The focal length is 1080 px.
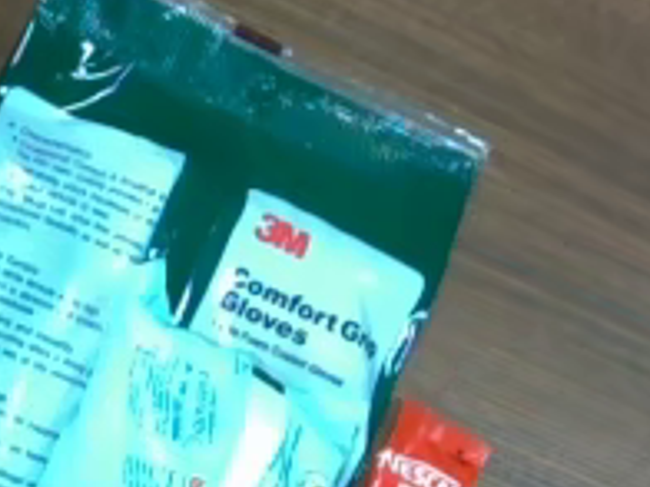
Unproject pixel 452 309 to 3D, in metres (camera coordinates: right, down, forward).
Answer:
(0.035, 0.020, 0.345)

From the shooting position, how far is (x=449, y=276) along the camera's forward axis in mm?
345

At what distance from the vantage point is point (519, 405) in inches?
13.83

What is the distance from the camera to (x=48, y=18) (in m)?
0.282

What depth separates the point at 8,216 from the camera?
0.272 metres

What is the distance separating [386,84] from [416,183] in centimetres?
3.6

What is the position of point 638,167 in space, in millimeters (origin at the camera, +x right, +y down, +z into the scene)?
(95, -25, 379)

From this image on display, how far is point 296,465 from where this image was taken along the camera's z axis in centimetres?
27.2

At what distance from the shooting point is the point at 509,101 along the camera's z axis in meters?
0.361

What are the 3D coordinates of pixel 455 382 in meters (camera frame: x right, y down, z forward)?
(0.036, 0.041, 0.343)

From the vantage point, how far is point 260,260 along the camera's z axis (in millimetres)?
300

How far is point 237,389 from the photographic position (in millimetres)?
266

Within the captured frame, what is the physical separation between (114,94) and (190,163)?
2.8cm

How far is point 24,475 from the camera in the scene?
263mm
